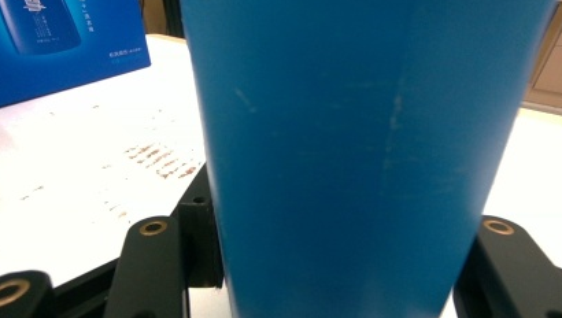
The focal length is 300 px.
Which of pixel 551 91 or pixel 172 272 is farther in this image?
pixel 551 91

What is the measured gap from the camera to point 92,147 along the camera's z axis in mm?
256

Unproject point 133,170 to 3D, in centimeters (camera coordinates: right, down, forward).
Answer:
(-11.4, 0.9, 22.9)

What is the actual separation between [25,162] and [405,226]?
0.968 ft

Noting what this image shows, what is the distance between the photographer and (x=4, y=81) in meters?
0.319

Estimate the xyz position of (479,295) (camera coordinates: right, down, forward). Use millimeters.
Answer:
(46, 32, 69)

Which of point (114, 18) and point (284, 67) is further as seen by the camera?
point (114, 18)

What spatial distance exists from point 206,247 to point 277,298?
1.07 inches

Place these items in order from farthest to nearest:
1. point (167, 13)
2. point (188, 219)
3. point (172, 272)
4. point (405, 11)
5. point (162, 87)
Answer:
point (167, 13)
point (162, 87)
point (188, 219)
point (172, 272)
point (405, 11)

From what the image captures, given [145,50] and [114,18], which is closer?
[114,18]

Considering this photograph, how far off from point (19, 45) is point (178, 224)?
1.238 feet

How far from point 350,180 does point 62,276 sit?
168mm

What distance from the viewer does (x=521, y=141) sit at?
26.7cm

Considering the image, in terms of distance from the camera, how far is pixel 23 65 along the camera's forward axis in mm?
327

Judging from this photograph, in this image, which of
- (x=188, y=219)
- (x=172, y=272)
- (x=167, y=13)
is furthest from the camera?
(x=167, y=13)

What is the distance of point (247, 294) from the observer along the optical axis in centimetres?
6.7

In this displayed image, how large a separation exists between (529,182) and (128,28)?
48.2 cm

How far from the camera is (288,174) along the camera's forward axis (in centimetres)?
4.8

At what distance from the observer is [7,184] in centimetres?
21.4

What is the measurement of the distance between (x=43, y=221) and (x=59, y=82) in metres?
0.252

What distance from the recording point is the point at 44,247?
16.7 cm

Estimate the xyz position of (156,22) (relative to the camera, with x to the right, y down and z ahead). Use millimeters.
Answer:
(-598, -658, 1423)

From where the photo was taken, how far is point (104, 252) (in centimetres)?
16.4
